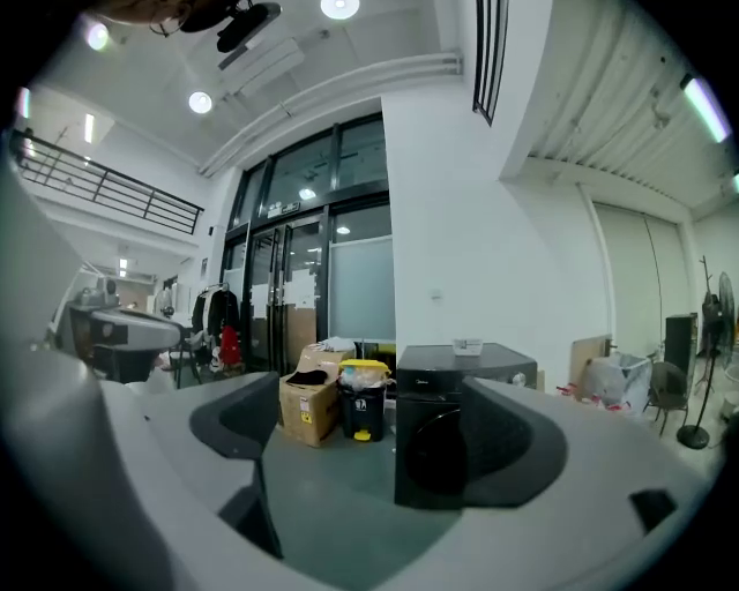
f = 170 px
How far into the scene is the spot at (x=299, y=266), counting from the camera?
2.36 metres
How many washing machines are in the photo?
There is one washing machine.
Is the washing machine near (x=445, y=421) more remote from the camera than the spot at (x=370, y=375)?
no
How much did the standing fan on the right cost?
Can't tell from the photo.
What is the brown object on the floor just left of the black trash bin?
A cardboard box.
